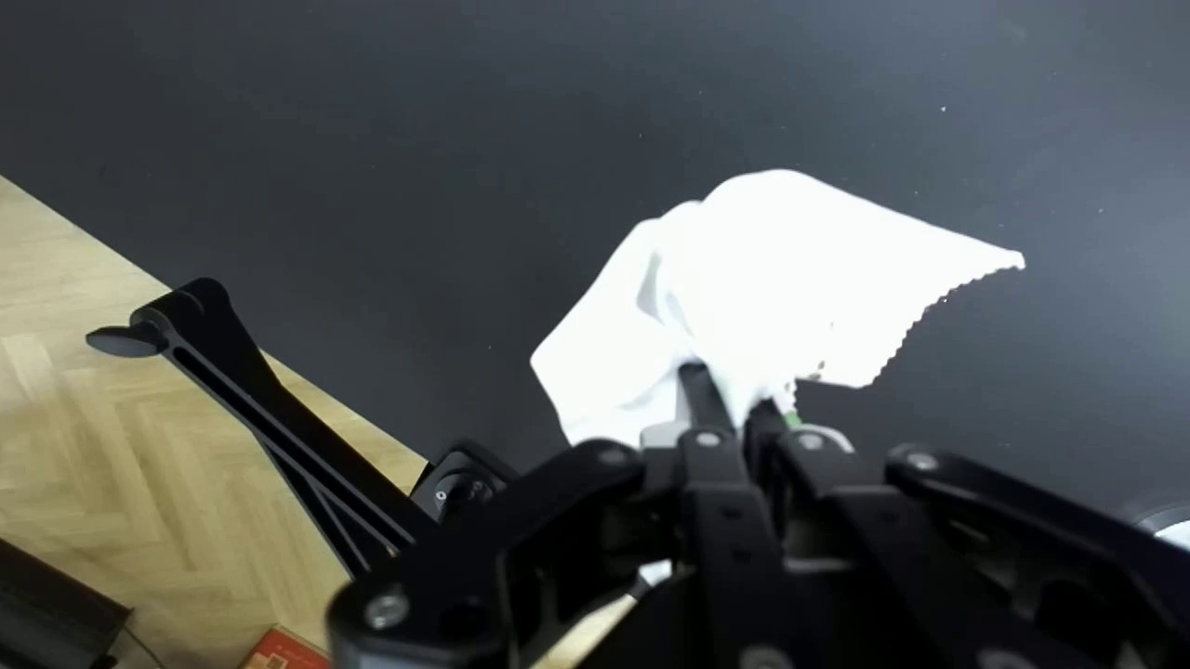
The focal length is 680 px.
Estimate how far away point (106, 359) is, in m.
1.471
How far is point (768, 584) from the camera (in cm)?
8.3
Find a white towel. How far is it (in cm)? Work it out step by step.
Pixel: (774, 284)
Edges: (734, 179), (799, 378)
Apparent size = √((799 - 734)² + (378 - 179)²) = 209 px
Actual size ≈ 4.9 cm
Distance from the camera = focal length · actual size / apparent size = 680 · 4.9 / 209 = 15.9 cm
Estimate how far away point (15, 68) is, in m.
0.513
